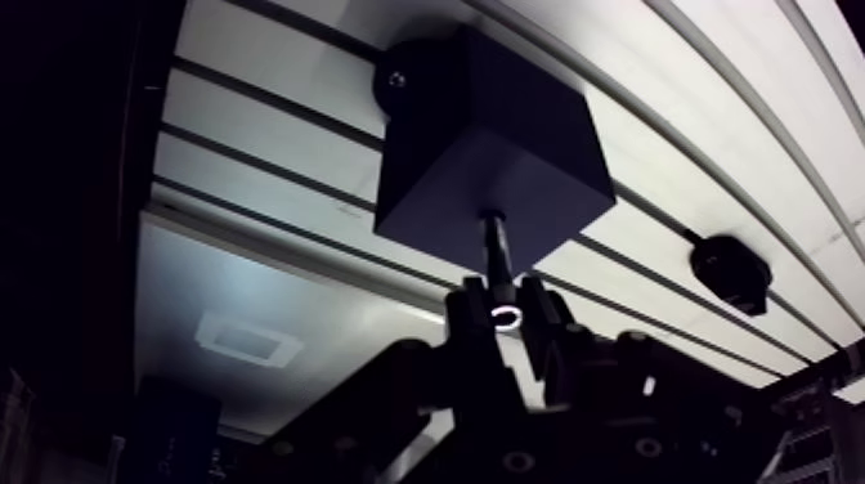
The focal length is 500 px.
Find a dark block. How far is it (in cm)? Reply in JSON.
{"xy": [493, 147], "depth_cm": 17.0}
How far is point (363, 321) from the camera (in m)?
0.411
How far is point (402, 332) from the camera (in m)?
0.425
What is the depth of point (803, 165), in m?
0.253
